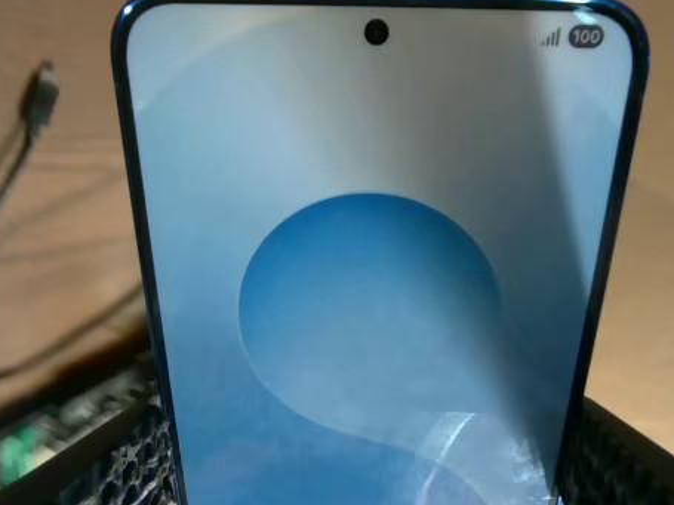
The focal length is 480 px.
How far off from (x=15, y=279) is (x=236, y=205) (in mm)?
315

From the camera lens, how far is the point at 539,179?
0.240ft

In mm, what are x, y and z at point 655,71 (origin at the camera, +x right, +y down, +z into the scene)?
(462, -263, 661)

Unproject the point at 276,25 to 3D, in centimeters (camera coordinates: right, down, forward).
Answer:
(-0.9, -3.3, 7.1)

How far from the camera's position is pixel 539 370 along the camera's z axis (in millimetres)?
82

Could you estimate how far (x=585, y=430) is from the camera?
0.080 m

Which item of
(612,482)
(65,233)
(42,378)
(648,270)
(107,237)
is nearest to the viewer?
(612,482)

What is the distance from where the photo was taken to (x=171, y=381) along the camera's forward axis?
9.2 cm

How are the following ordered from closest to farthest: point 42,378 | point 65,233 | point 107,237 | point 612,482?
1. point 612,482
2. point 65,233
3. point 107,237
4. point 42,378

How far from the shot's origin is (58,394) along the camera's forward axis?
43.1 centimetres

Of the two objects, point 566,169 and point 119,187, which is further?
point 119,187

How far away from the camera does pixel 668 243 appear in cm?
70.2

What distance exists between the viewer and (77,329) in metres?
0.412

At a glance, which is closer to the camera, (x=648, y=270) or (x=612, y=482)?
(x=612, y=482)

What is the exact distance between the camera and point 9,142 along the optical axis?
0.882ft

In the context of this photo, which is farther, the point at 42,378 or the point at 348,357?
the point at 42,378

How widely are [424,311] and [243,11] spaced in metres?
0.055

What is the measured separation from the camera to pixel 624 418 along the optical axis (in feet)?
2.624

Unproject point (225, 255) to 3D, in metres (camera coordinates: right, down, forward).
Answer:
(-0.018, 0.000, 0.082)

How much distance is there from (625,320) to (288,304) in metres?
0.839

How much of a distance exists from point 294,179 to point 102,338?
429 mm

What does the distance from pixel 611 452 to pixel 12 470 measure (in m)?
0.493

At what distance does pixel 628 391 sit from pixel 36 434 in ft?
2.756
